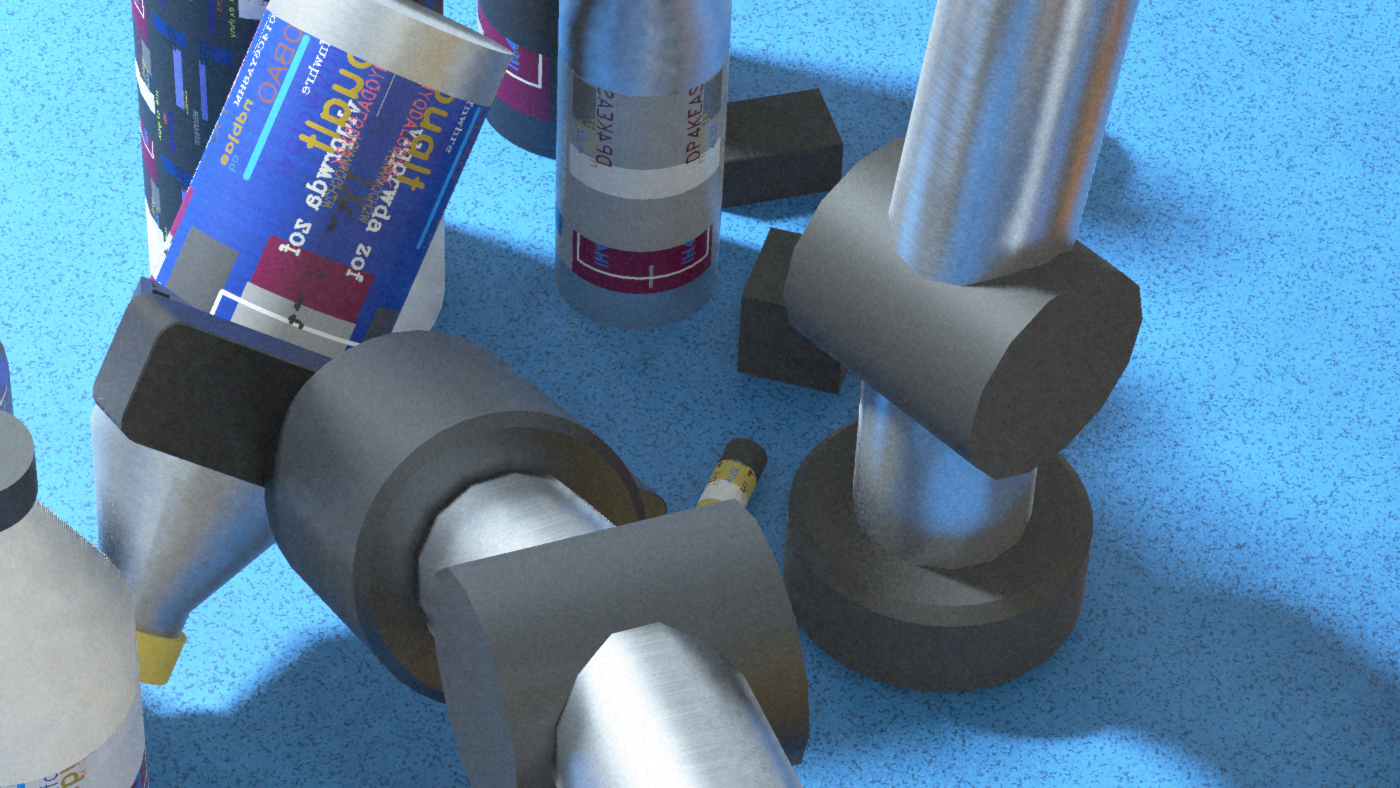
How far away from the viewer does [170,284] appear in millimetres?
1180

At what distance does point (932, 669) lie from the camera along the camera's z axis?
48.78 inches

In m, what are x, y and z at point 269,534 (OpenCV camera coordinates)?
(-0.114, 0.037, 1.194)

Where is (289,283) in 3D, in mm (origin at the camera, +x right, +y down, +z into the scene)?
(-107, -29, 1168)

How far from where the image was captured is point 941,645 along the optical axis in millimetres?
1232

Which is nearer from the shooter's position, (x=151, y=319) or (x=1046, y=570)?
(x=151, y=319)

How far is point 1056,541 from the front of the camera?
49.01 inches

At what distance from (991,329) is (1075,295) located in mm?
25

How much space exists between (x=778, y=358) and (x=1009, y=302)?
7.05 inches

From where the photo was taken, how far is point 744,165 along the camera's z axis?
1.377m

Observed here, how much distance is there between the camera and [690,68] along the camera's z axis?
1.280 m

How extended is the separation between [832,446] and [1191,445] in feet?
0.394

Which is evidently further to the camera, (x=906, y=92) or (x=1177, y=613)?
(x=906, y=92)

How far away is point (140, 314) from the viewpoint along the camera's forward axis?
3.531ft

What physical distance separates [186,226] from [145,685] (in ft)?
0.458

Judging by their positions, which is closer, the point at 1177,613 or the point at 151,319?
the point at 151,319

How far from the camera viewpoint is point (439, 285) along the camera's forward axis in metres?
1.343
